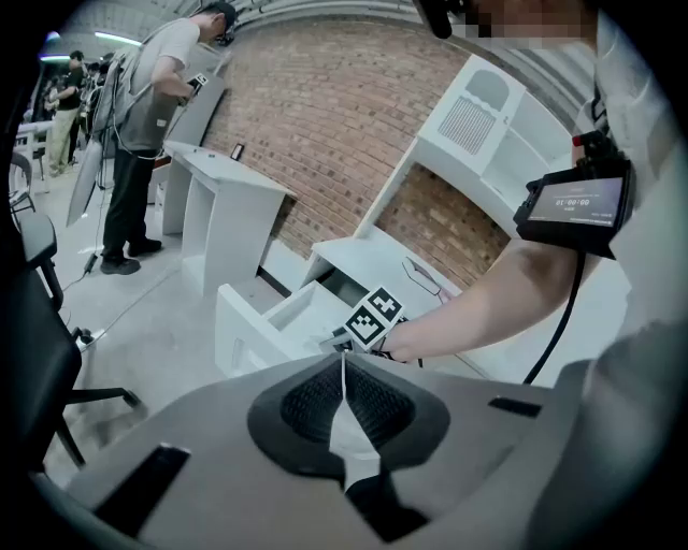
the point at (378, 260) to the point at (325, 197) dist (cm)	64.5
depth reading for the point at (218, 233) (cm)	69.9
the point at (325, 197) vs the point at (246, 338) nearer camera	point at (246, 338)
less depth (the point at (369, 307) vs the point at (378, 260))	point at (369, 307)
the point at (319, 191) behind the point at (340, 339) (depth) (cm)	69.4
